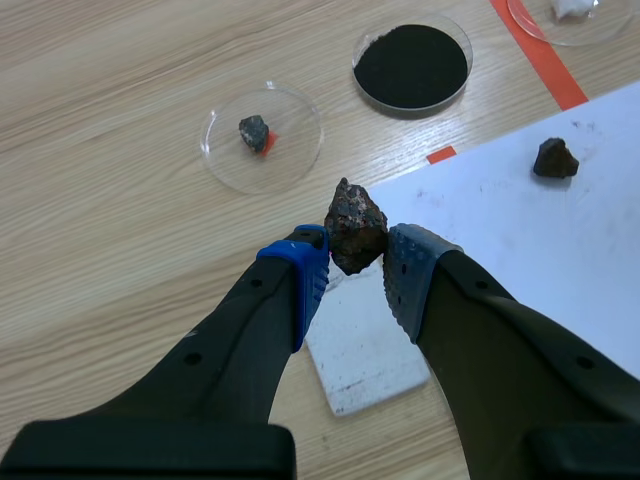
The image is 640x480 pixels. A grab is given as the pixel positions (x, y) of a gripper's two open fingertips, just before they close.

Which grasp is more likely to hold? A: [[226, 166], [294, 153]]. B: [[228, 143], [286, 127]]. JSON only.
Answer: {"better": "B", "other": "slips"}

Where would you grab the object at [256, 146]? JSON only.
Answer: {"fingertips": [[234, 152], [283, 128]]}

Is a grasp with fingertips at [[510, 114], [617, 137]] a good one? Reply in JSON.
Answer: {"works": false, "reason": "misses"}

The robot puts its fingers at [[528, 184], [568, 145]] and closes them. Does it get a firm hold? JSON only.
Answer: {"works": true}

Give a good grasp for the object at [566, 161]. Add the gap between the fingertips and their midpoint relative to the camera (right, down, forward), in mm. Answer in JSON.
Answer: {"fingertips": [[533, 189], [568, 145]], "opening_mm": 41, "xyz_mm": [152, -53, 260]}

